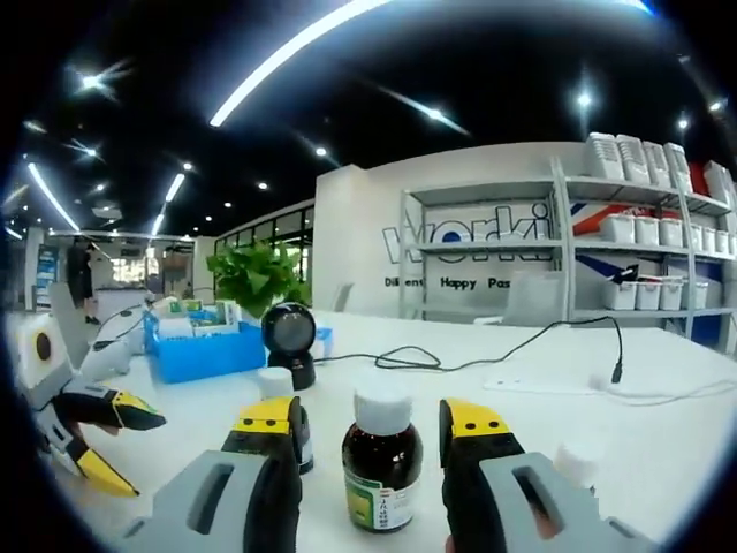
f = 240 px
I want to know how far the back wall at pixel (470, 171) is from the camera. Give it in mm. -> I'd estimate 2460mm.
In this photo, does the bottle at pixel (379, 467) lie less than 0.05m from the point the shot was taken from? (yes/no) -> No
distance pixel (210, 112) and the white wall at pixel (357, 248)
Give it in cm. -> That's roughly 267.6cm.
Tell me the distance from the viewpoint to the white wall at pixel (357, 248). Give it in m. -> The depth is 3.219m.
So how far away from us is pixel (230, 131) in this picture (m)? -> It's 2.283m away.
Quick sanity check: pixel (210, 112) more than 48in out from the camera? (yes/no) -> Yes
